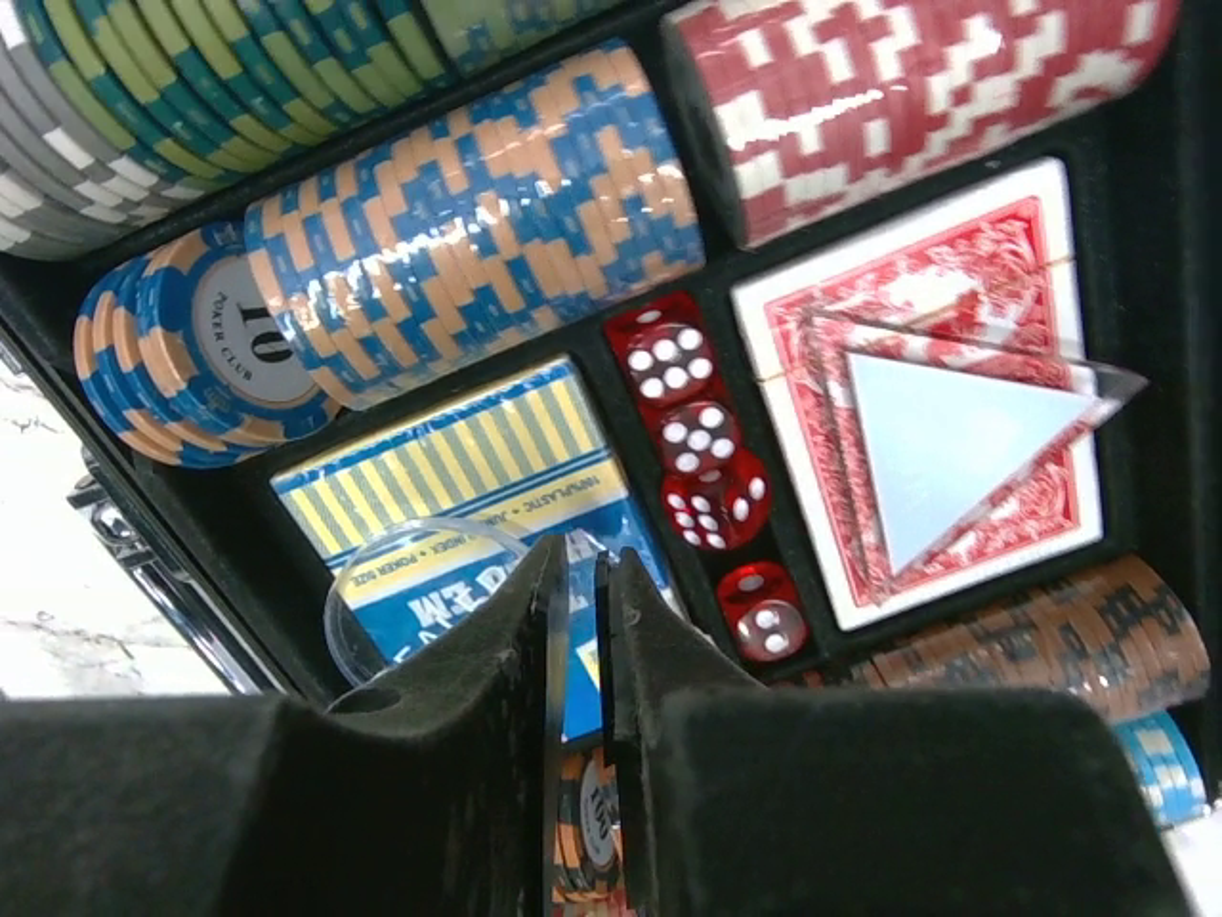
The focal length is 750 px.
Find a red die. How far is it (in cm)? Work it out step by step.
Position in the image: (757, 597)
Edges: (744, 565), (781, 657)
Apparent size = √((781 − 744)² + (657 − 565)²) = 99 px
Physical size ≈ 2.4 cm
Depth = focal length × physical size / apparent size = 750 × 2.4 / 99 = 18.2 cm
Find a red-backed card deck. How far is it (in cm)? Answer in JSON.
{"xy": [974, 268], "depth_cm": 14.4}
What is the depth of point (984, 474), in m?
0.155
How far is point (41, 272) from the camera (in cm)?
12.0
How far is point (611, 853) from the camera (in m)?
0.184
